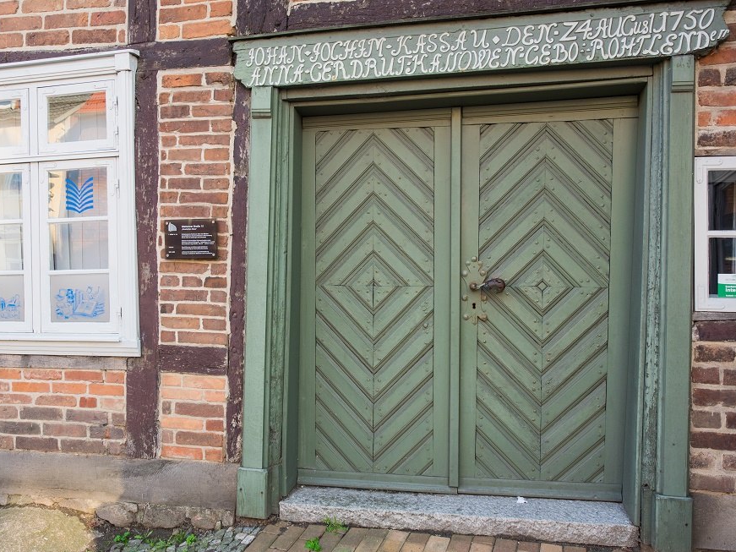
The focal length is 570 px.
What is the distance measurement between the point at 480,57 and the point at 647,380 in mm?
1973

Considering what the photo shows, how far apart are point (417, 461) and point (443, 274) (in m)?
1.19

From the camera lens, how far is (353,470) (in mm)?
3640

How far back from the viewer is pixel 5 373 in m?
3.75

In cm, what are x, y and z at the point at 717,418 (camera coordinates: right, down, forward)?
(182, 74, 298)

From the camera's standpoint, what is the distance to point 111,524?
11.7 ft

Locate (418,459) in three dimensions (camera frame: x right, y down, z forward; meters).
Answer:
(0.32, 1.15, 3.58)

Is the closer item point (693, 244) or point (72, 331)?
point (693, 244)

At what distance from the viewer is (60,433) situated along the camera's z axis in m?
3.68

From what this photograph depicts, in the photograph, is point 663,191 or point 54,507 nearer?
point 663,191

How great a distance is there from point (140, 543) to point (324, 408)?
133 cm

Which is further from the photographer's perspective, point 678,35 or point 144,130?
point 144,130

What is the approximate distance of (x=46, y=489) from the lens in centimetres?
367

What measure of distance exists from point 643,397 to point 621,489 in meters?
0.67

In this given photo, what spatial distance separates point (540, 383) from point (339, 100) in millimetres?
2095

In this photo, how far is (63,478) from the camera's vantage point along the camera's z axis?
12.0 feet

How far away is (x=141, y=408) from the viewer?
357 centimetres

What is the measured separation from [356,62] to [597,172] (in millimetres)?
1550

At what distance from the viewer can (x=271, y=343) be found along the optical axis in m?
3.41

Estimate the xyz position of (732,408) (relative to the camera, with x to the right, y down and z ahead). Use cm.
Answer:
(189, 69, 297)

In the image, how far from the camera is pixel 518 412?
137 inches
